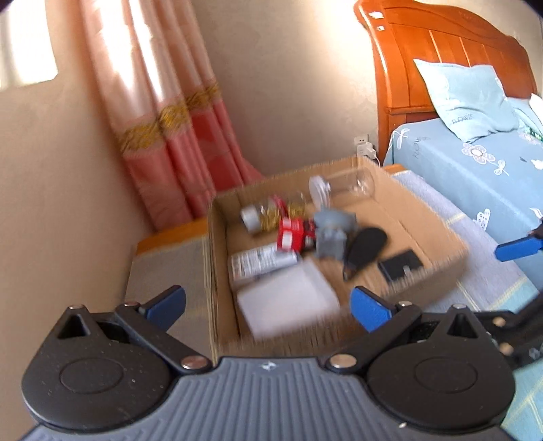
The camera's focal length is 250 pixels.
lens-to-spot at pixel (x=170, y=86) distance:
0.398 m
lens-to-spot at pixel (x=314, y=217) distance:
0.316 m
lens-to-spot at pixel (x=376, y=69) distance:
0.842 m
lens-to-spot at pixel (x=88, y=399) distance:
0.037 m
